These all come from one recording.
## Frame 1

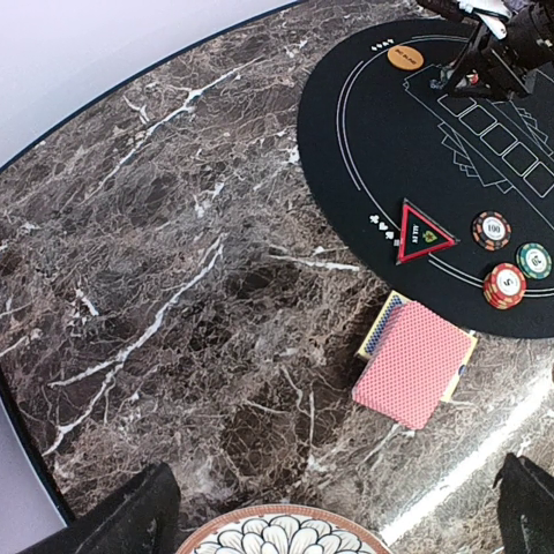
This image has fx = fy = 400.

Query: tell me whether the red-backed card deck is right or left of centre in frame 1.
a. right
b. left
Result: a
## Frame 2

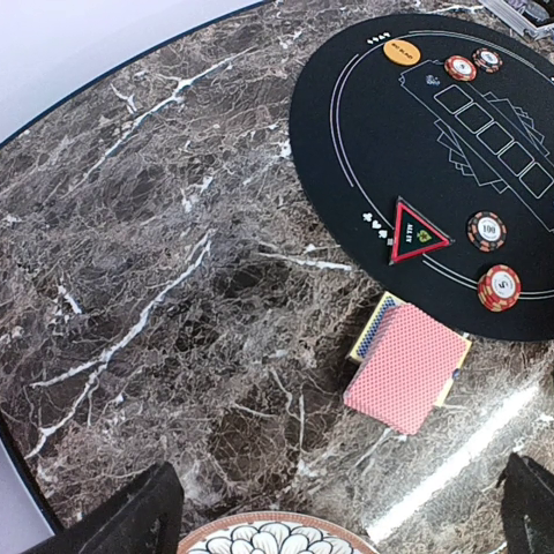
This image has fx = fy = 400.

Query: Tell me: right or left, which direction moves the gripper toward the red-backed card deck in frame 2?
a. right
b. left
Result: a
